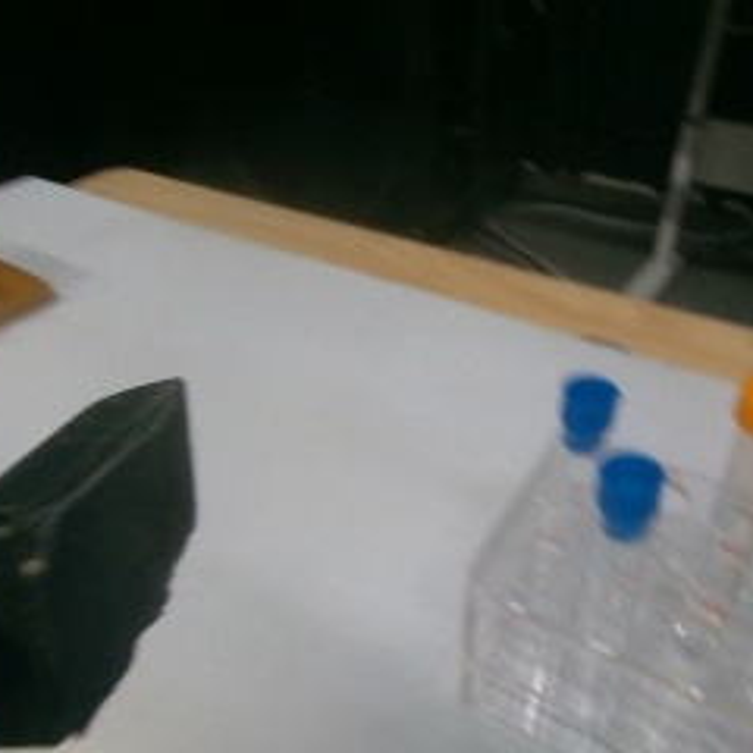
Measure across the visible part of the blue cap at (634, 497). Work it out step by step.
Real size: about 1.4 cm
Edge pixels: (600, 497), (657, 497)
Apparent size = 657 - 600 = 57 px
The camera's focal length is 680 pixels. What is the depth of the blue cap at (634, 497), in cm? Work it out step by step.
Depth = focal length * real size / apparent size = 680 * 1.4 / 57 = 16.7 cm
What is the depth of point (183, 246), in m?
0.53
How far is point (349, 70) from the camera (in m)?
1.55
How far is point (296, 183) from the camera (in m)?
1.72
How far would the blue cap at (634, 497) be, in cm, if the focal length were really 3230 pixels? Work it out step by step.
Depth = focal length * real size / apparent size = 3230 * 1.4 / 57 = 79.3 cm
